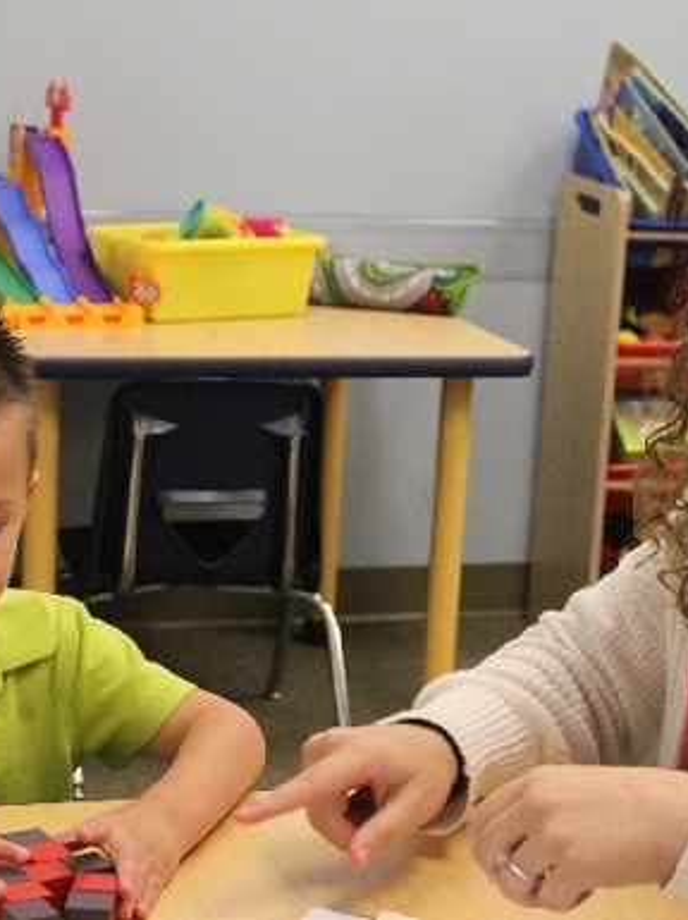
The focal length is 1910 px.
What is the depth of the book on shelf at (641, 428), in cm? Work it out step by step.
Edge pixels: (631, 396), (631, 461)
True size ≈ 14.2 cm
Size in the image = 461 - 396 = 65 px
Depth = focal length · true size / size in the image = 1910 · 14.2 / 65 = 417.3 cm
